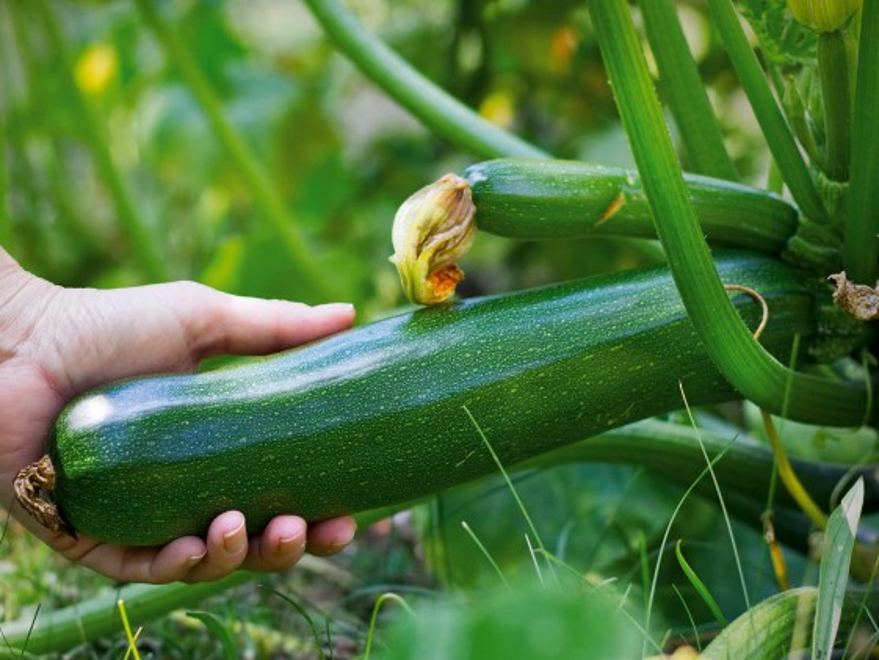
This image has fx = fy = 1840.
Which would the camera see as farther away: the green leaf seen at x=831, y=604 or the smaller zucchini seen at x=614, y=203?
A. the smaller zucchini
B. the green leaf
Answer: A.
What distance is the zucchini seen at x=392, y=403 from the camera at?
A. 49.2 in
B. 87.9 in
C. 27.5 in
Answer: C.
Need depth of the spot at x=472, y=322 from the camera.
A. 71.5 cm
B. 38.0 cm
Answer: A.
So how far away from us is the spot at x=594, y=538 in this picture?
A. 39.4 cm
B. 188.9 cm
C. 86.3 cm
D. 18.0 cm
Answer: C.
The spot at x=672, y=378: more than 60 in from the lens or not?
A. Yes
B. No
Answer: B.
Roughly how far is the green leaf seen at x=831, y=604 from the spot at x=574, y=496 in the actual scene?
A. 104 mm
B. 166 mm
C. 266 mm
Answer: C.
